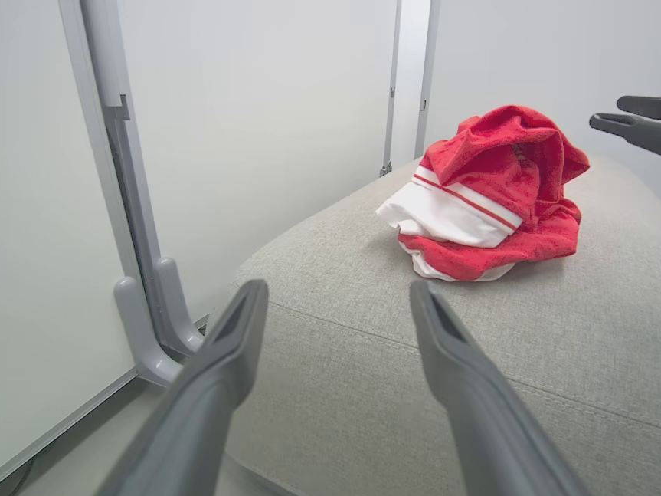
For the clothing versus the seat, the deeper object is the clothing.
Measured along its longest side, the clothing is about 18.3 cm.
Measured across, the clothing comes to 12.8 cm.
